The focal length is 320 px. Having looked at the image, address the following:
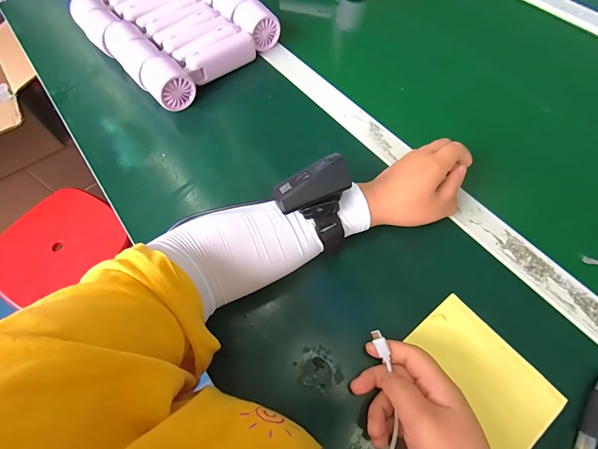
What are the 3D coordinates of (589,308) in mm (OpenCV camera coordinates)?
(279, 81, 309)

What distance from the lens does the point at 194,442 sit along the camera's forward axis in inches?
6.79

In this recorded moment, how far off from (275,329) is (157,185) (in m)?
0.24

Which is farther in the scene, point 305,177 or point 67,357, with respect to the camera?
point 305,177

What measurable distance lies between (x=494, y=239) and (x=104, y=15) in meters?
0.62

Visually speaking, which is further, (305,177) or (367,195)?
(367,195)

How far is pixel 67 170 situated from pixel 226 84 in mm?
860

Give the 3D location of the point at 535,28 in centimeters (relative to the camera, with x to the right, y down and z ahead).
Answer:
(37.4, -30.9, 50.8)

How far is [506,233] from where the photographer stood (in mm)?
349

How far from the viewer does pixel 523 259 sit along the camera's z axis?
334 mm

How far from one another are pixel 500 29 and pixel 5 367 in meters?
0.71

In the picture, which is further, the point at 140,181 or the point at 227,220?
the point at 140,181

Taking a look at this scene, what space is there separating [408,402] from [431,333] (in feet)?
0.31

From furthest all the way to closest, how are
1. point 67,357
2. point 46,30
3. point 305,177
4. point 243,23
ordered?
point 46,30
point 243,23
point 305,177
point 67,357

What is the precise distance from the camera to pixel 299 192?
0.930 ft

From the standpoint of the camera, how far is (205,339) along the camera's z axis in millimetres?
255

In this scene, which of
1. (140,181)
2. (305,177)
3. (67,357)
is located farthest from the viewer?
(140,181)

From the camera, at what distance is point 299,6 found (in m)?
0.62

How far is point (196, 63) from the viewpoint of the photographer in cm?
44.5

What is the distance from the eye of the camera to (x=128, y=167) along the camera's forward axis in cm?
41.9

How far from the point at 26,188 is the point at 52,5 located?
628 millimetres

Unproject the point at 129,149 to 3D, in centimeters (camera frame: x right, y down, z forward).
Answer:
(-22.8, -10.1, 43.3)

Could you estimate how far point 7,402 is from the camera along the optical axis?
5.17 inches
